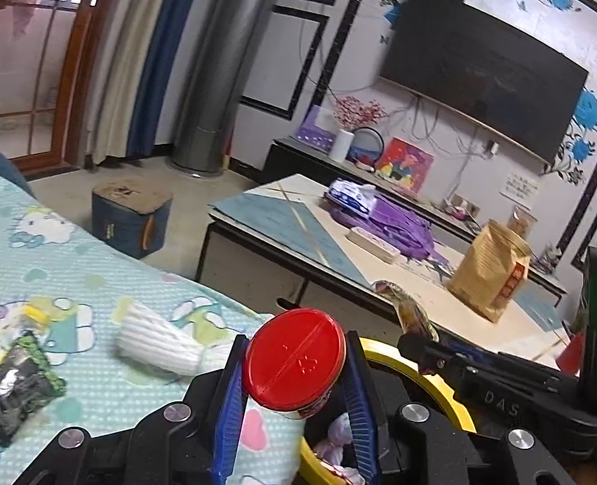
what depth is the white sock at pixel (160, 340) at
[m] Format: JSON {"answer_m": 0.24}
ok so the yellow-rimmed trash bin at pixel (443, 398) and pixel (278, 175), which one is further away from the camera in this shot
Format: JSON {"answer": "pixel (278, 175)"}
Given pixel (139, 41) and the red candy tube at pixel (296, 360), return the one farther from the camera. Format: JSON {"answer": "pixel (139, 41)"}
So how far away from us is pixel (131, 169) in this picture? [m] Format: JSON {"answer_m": 2.07}
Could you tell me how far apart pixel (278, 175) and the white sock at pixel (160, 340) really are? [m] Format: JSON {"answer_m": 1.90}
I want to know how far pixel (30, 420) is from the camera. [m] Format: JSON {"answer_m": 0.17}
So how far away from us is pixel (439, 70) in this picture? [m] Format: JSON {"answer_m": 1.88}
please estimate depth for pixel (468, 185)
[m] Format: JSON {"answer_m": 2.08}
